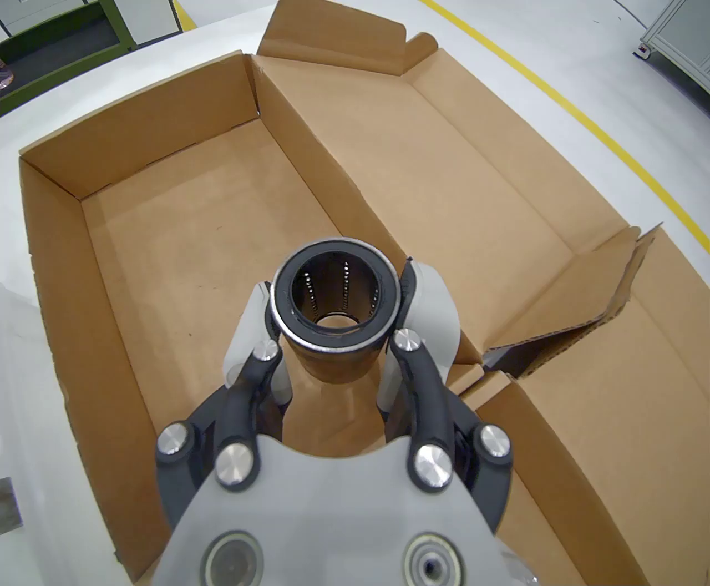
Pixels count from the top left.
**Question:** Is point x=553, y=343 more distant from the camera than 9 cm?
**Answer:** Yep

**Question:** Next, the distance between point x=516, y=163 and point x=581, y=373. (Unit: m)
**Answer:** Roughly 0.233 m in a straight line.

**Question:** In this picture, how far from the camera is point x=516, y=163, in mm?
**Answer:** Estimated at 286 mm.

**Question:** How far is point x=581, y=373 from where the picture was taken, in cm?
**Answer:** The depth is 15.8 cm.

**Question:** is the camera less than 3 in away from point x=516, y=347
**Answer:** Nope

